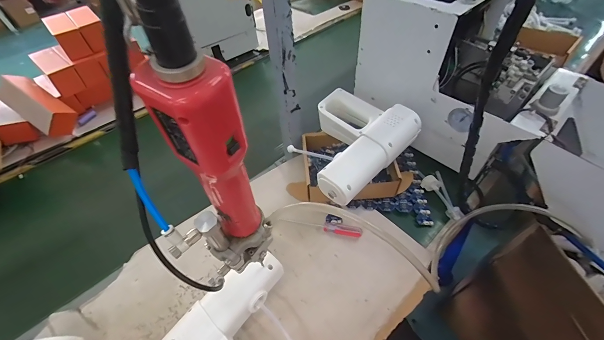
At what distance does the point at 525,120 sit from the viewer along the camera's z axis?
0.435m

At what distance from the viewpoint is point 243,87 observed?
94.5 centimetres

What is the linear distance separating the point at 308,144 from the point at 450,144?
27.7cm

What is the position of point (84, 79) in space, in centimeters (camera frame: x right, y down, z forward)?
(-57.6, -24.0, 74.4)

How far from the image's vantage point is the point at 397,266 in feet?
1.458

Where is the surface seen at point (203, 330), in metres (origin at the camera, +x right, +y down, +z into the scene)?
(-0.120, 0.196, 0.343)

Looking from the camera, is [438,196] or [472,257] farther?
[472,257]

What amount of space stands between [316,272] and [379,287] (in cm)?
9.8

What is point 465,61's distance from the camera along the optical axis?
55.9cm

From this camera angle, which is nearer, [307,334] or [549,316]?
[307,334]

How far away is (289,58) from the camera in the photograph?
0.444m

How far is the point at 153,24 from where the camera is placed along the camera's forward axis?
99mm

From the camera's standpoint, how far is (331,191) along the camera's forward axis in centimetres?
43.6

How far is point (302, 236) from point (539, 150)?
39.2cm

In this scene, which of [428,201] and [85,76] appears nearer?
[428,201]

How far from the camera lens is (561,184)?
1.402 feet

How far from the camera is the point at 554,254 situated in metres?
0.561

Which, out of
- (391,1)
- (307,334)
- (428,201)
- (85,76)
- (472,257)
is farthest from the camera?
(472,257)

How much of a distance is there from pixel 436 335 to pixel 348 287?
82.4 centimetres

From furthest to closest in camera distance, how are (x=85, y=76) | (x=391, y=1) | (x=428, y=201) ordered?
1. (x=85, y=76)
2. (x=428, y=201)
3. (x=391, y=1)

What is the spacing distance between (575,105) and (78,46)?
111.3cm

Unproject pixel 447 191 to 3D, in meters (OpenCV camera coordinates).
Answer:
(0.268, 0.039, 0.517)

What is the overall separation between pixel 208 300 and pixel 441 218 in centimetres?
40.7
